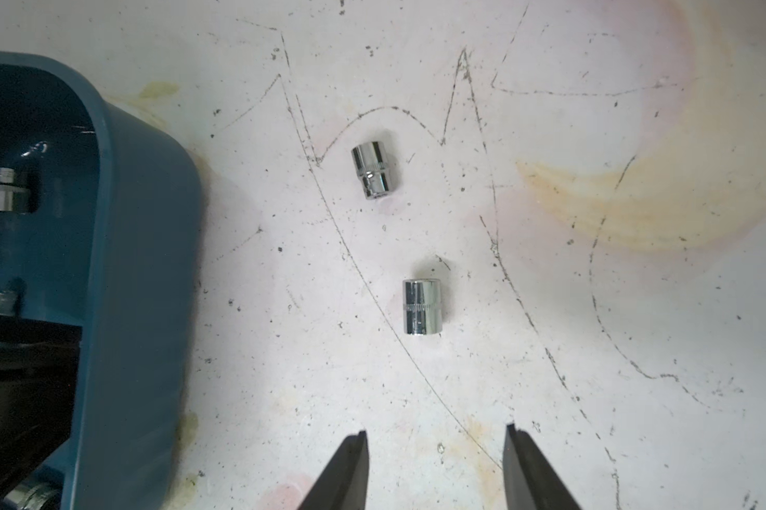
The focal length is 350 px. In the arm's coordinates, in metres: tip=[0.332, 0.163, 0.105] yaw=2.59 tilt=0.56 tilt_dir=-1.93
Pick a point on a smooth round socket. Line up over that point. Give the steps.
Smooth round socket: pixel (422, 306)
Spot straight below the gripper: (453, 371)
Gap right in the picture ≈ -0.015 m
Gap up in the picture ≈ 0.033 m
Picture right, in the arm's axes = (cos(yaw), sin(yaw)) = (cos(2.59), sin(2.59)) = (-0.852, 0.524)
Picture up, in the arm's axes = (-sin(yaw), cos(yaw)) = (-0.524, -0.852)
Move = gap right × picture right + gap up × picture up = -0.015 × (-0.852, 0.524) + 0.033 × (-0.524, -0.852) = (-0.005, -0.036) m
Goal = tip + move = (0.332, 0.163) + (-0.005, -0.036) = (0.327, 0.127) m
Length of the move = √((-0.005)² + (-0.036)²) = 0.036 m
Lined up before moving (within 0.02 m)? 0.036 ≥ 0.02, so no
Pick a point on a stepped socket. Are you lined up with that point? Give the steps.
Stepped socket: pixel (375, 171)
Spot straight below the gripper: (453, 371)
Gap right in the picture ≈ -0.039 m
Gap up in the picture ≈ 0.097 m
Picture right, in the arm's axes = (cos(yaw), sin(yaw)) = (cos(2.59), sin(2.59)) = (-0.852, 0.524)
Picture up, in the arm's axes = (-sin(yaw), cos(yaw)) = (-0.524, -0.852)
Move = gap right × picture right + gap up × picture up = -0.039 × (-0.852, 0.524) + 0.097 × (-0.524, -0.852) = (-0.018, -0.103) m
Goal = tip + move = (0.332, 0.163) + (-0.018, -0.103) = (0.314, 0.060) m
Length of the move = √((-0.018)² + (-0.103)²) = 0.105 m
Lined up (within 0.02 m)? 0.105 ≥ 0.02, so no
